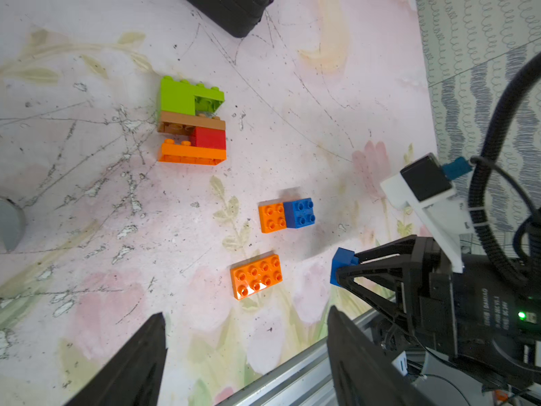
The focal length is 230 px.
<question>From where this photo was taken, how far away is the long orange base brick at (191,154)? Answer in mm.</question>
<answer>218 mm</answer>
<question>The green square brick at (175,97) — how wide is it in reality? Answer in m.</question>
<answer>0.029 m</answer>
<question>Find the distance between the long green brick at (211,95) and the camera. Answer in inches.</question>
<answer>9.1 in</answer>
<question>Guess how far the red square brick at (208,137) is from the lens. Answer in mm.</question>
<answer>227 mm</answer>
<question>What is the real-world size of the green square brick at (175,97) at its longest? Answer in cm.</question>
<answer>6.4 cm</answer>
